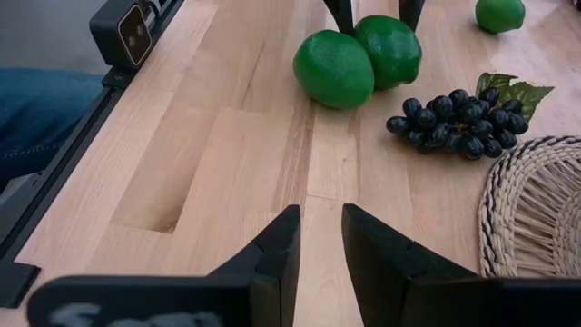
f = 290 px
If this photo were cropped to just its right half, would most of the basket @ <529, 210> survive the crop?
Yes.
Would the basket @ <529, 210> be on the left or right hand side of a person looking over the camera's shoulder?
Right.
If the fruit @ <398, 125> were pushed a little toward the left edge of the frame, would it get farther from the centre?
No.
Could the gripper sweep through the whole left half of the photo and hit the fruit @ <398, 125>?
No.
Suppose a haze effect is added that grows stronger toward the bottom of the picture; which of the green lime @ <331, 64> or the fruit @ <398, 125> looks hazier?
The fruit.
